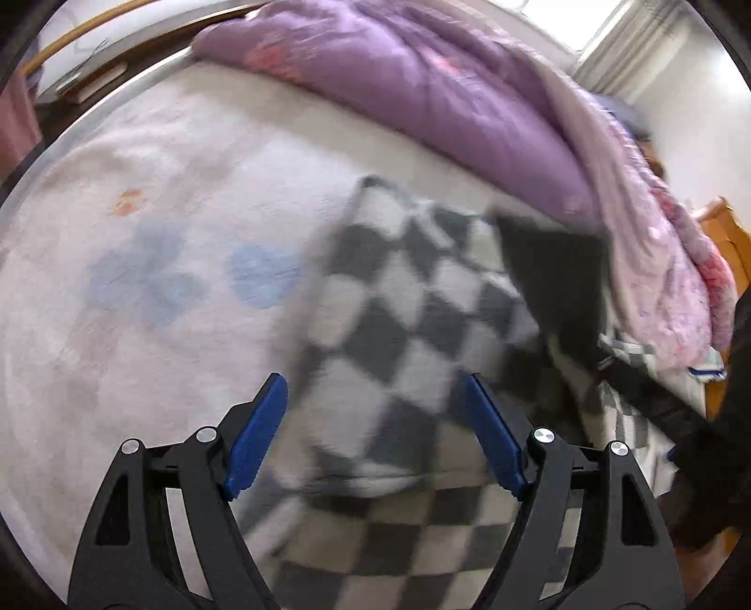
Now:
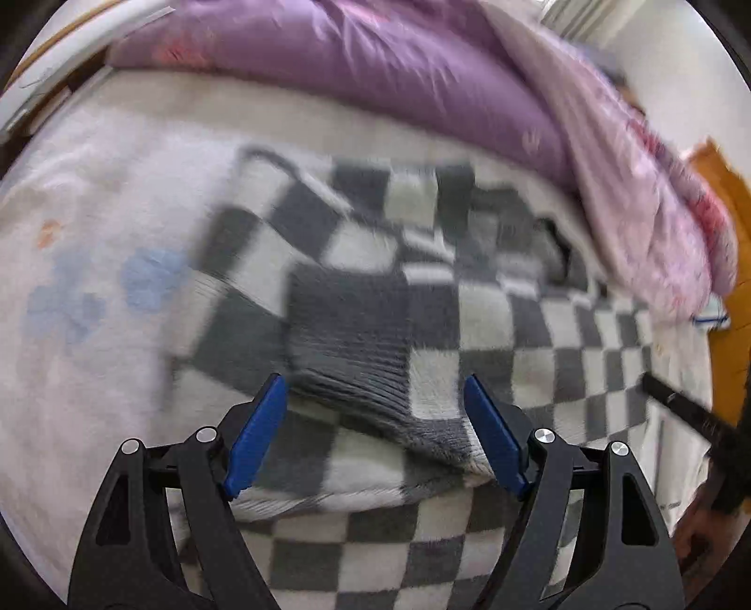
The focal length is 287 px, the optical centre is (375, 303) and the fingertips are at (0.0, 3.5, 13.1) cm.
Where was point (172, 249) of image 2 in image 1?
[288, 249]
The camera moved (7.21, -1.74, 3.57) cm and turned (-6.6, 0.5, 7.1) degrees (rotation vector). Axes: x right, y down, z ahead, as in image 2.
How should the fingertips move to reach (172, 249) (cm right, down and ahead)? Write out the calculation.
In image 1: (288, 249)
Lens distortion: too large to triangulate
Depth by eye ≈ 16.9 cm
Right of the camera ≈ -14.8 cm
Down from the camera ≈ -4.0 cm
From the fingertips = (right, down, depth) − fingertips = (-14.8, -4.0, 16.9) − (0.0, 3.5, 13.1) = (-14.8, -7.5, 3.8) cm
If I closed now, would that point be between the fingertips? no
